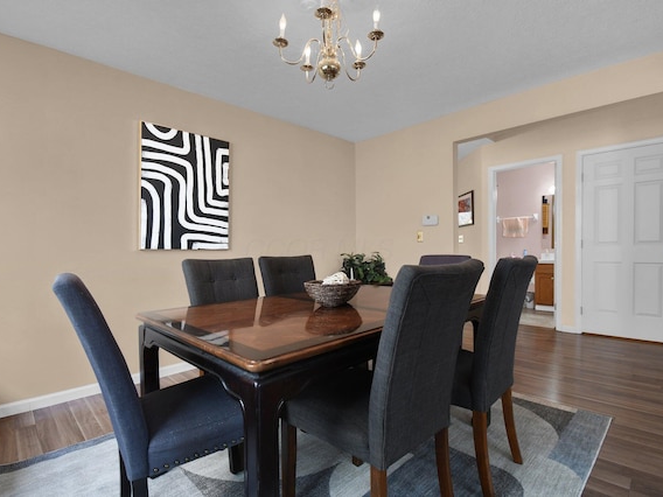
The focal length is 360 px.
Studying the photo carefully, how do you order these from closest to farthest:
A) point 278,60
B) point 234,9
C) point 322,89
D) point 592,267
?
1. point 234,9
2. point 278,60
3. point 322,89
4. point 592,267

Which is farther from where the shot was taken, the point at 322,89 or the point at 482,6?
the point at 322,89

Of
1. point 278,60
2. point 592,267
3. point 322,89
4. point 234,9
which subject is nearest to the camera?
point 234,9

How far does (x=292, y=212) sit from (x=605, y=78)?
9.64 ft

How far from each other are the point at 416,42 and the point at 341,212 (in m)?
2.34

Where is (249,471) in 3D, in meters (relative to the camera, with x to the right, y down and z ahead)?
(-0.23, 0.62, 1.00)

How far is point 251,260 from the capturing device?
2429mm

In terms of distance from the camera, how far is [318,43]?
8.08 feet

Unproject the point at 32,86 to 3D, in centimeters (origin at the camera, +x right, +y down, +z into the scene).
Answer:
(-200, -108, 235)

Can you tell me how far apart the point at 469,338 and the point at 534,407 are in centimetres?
155

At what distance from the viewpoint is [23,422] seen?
7.09 feet

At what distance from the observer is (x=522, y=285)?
5.36 ft

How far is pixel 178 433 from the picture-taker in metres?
1.13

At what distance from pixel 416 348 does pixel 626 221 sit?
13.6ft

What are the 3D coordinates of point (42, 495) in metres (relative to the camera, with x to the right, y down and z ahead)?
(-1.24, 1.06, 1.51)

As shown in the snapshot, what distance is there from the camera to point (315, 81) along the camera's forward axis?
9.85 ft

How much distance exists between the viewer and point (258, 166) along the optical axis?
367cm

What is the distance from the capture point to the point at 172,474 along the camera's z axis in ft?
5.44

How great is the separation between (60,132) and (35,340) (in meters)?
1.43

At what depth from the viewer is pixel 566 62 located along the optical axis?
280 centimetres

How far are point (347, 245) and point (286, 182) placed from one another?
121 centimetres

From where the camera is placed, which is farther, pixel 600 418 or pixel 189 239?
pixel 189 239

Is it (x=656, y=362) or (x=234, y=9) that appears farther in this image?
(x=656, y=362)
